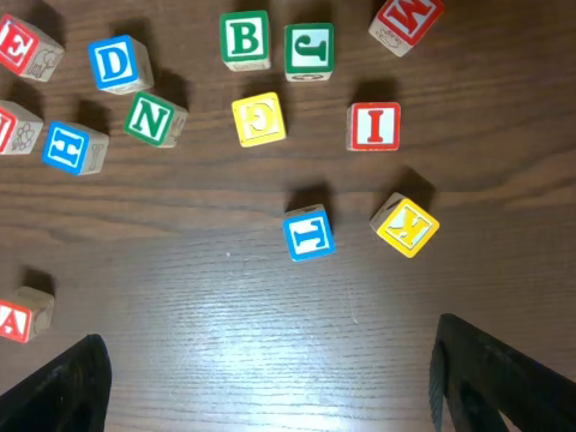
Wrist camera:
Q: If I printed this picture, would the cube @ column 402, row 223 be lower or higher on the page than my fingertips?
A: higher
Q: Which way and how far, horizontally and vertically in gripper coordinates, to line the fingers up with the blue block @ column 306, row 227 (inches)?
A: 1.2in to the right; 1.8in down
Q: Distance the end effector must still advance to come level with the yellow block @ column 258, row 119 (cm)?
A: 18.5cm
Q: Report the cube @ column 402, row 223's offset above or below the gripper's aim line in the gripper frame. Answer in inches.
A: 1.6in down
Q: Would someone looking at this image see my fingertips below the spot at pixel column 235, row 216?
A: yes
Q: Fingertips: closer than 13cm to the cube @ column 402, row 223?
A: no
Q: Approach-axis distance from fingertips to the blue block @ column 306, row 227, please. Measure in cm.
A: 16.4cm
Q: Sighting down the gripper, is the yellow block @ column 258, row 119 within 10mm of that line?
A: no
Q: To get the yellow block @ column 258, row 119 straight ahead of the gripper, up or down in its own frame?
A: up
